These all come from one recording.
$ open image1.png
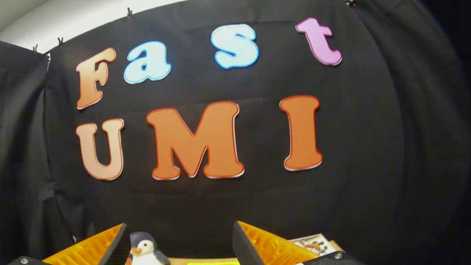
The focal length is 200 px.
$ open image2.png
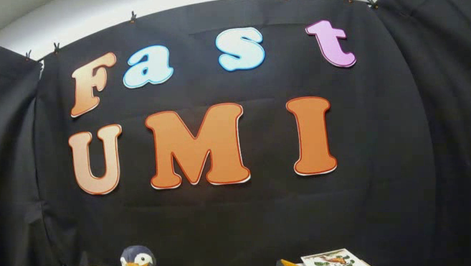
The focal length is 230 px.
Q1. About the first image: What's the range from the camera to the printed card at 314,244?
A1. 55.5 centimetres.

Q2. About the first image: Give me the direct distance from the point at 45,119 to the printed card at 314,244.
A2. 151.4 centimetres.

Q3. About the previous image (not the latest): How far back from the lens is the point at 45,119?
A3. 81.2 centimetres.

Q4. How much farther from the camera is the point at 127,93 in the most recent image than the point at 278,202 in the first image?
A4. 16.9 centimetres.

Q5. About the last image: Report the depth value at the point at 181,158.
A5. 80.1 centimetres.

